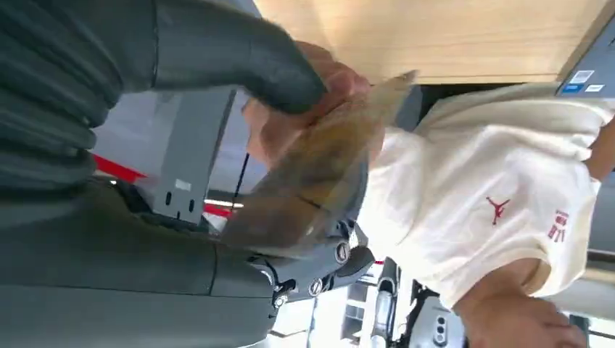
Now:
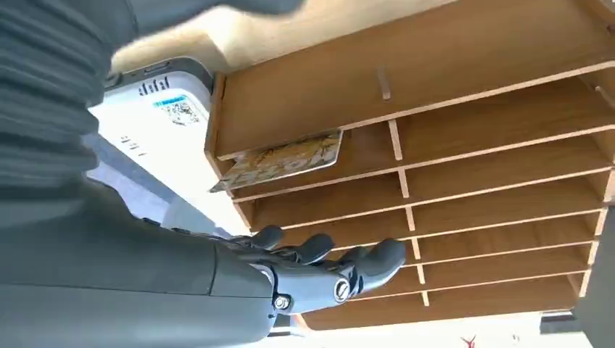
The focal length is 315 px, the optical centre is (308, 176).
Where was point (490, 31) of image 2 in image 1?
out of view
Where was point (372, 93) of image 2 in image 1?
out of view
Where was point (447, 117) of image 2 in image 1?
out of view
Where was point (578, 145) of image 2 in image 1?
out of view
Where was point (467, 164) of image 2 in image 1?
out of view
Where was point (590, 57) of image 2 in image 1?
out of view
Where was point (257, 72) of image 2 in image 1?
out of view
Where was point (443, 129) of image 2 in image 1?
out of view
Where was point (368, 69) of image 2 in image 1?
out of view
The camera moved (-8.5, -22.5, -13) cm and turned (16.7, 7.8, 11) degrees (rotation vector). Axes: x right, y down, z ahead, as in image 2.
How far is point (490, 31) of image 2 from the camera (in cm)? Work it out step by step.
Same point in image 1: out of view, so can't triangulate
Depth ≈ 15.8 cm
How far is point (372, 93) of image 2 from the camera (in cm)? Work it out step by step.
Same point in image 1: out of view, so can't triangulate
Depth ≈ 16.1 cm
